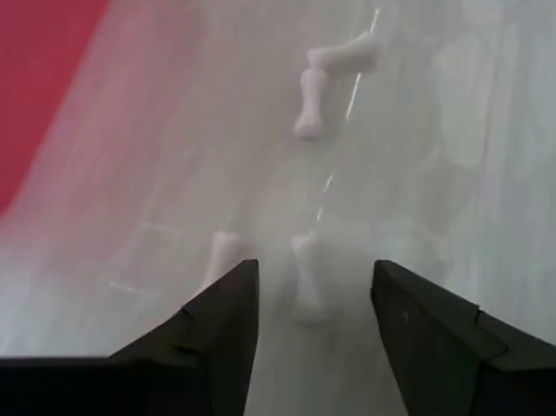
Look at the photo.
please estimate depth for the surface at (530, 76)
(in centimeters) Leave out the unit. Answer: 11.9
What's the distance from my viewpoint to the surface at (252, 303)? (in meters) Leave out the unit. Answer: 0.089
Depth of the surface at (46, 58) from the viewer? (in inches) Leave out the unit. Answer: 6.2
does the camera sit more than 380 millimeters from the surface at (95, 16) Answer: No.
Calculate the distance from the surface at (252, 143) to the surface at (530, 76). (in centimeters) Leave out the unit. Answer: 8.9
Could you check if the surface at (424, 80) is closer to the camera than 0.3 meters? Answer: Yes.
